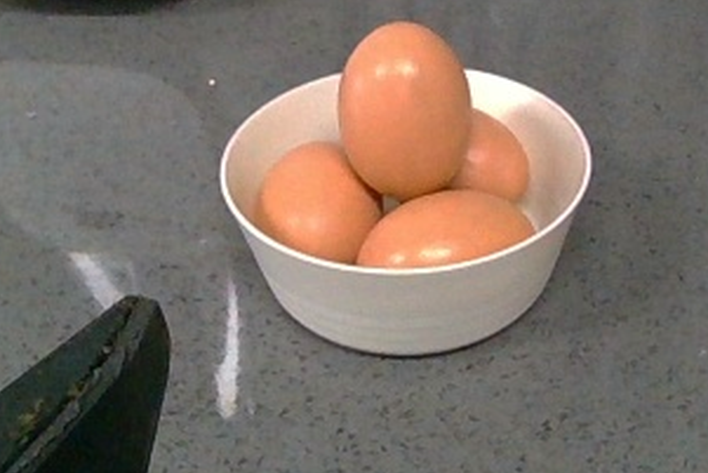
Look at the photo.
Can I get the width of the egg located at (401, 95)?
1.6 inches.
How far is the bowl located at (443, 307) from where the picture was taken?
10.6 inches.
